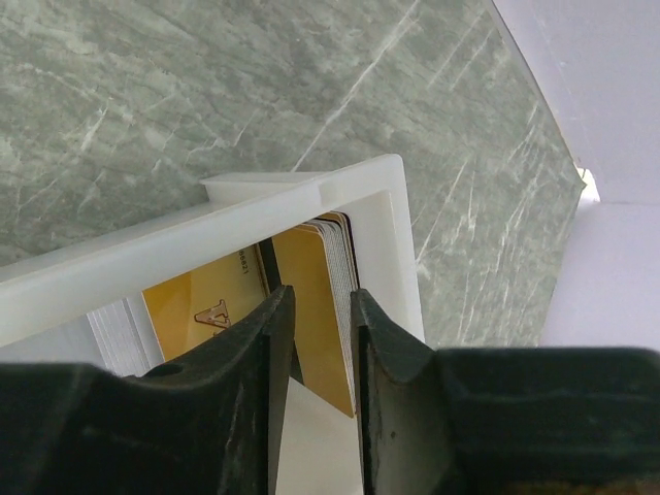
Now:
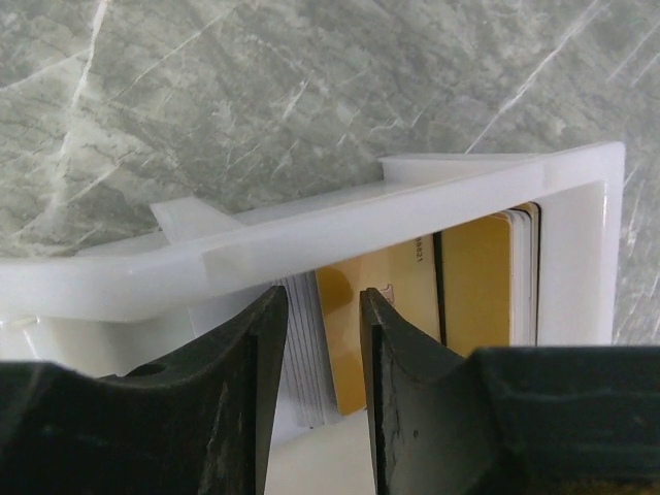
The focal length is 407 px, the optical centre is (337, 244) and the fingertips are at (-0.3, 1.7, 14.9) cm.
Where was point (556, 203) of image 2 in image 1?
[358, 211]
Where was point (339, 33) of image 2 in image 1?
[136, 58]
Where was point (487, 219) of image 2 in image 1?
[296, 230]
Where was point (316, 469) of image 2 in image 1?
out of view
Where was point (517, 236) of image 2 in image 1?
[329, 243]
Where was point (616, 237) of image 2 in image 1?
[409, 238]
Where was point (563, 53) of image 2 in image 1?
[381, 64]
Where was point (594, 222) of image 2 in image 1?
[388, 226]
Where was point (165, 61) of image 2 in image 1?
out of view
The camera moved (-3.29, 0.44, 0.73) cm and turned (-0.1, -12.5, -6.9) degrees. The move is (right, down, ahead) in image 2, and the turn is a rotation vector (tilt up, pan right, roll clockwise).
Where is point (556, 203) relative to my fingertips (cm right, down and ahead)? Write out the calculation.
Match in image 1: (358, 211)
Lens distortion: small
With the camera's turn undone = (358, 211) rotated by (0.1, 12.5, 6.9) degrees = (453, 217)
Parallax in x = 453 - 556 = -103 px
Pixels from centre = 453 - 337 = 116 px
Depth = (focal length * move right - pixels from centre * move ahead) / parallax = (407 * (-3.29) - 116 * 0.73) / (-103) = (-1339.03 - 84.68) / (-103) = -1423.71 / (-103) = 13.8 cm
Right of the camera = (x - centre x) * depth / focal length = (556 - 337) * 13.8 / 407 = 7.4 cm
Down from the camera = (y - centre y) * depth / focal length = (203 - 244) * 13.8 / 407 = -1.4 cm
From the fingertips = (right, down, depth) - fingertips = (7.4, -1.4, 13.8) - (-0.3, 1.7, 14.9) = (7.7, -3.1, -1.1) cm
Between the fingers? no
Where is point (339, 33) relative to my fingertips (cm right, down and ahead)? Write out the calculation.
Match in image 1: (136, 58)
Lens distortion: small
With the camera's turn undone = (136, 58) rotated by (0.1, 12.5, 6.9) degrees = (258, 54)
Parallax in x = 258 - 339 = -81 px
Pixels from centre = 258 - 337 = -79 px
Depth = (focal length * move right - pixels from centre * move ahead) / parallax = (407 * (-3.29) - (-79) * 0.73) / (-81) = (-1339.03 - (-57.67)) / (-81) = -1281.36 / (-81) = 15.8 cm
Right of the camera = (x - centre x) * depth / focal length = (339 - 337) * 15.8 / 407 = 0.1 cm
Down from the camera = (y - centre y) * depth / focal length = (33 - 244) * 15.8 / 407 = -8.2 cm
From the fingertips = (right, down, depth) - fingertips = (0.1, -8.2, 15.8) - (-0.3, 1.7, 14.9) = (0.4, -9.9, 0.9) cm
Between the fingers? no
